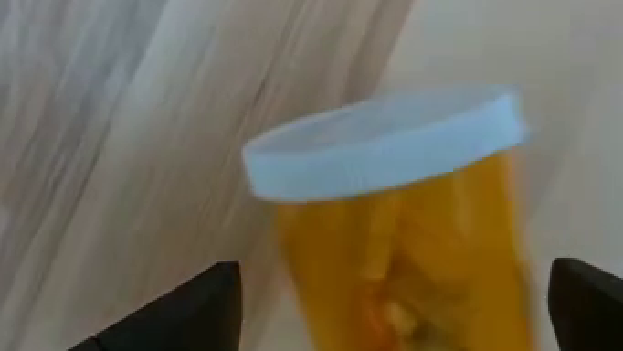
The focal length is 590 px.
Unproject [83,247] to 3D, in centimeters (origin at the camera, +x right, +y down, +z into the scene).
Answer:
(-4.5, 1.4, 12.0)

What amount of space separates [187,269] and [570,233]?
84 mm

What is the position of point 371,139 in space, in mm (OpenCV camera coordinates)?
(11, -6, 102)

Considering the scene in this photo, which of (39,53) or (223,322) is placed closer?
(223,322)

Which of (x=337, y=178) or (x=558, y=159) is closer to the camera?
(x=337, y=178)

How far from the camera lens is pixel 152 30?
115 mm

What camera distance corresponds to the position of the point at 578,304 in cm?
9.3

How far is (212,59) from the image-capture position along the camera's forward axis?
0.117 m

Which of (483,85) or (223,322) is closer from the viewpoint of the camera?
(223,322)

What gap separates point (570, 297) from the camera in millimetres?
96

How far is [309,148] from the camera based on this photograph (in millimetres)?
104

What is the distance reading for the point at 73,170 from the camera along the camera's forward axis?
0.118 m

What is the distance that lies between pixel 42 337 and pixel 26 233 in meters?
0.022

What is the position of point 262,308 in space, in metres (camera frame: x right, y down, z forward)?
(-0.010, 0.028, 0.125)

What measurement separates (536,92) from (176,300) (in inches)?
3.34

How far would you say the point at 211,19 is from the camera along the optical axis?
116 millimetres

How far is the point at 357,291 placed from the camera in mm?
112

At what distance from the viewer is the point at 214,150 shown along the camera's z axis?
0.392ft

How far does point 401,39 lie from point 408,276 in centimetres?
4.8

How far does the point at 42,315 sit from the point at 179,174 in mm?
40

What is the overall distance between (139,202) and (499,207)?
0.242 feet
